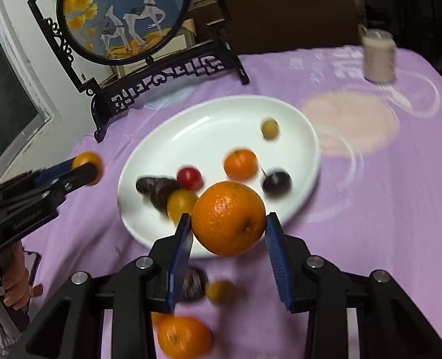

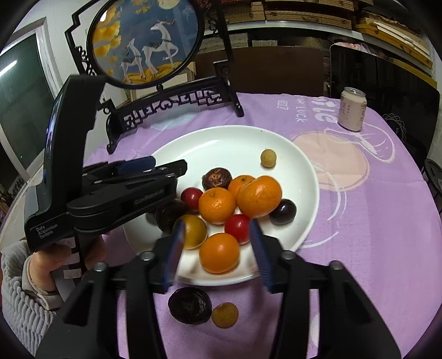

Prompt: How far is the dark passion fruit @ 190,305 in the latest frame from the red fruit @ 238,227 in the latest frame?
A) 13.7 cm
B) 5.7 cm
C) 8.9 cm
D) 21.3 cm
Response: C

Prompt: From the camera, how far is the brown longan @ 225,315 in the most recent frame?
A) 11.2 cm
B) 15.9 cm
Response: A

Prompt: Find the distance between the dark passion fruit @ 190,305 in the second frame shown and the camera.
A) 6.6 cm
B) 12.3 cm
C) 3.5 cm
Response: B

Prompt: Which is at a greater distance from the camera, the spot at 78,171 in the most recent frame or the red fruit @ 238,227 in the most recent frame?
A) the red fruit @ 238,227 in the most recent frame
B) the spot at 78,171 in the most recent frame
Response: A

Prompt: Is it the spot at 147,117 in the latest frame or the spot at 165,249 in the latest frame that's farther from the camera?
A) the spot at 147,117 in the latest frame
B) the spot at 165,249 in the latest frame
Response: A

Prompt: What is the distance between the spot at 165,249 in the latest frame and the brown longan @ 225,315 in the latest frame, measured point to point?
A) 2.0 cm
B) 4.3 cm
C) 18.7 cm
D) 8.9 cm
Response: D

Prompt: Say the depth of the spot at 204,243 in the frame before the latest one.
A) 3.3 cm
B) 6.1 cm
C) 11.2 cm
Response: C

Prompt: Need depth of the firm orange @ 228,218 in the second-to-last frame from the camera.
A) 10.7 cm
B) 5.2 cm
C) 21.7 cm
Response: A

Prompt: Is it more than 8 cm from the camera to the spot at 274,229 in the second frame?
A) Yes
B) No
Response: A

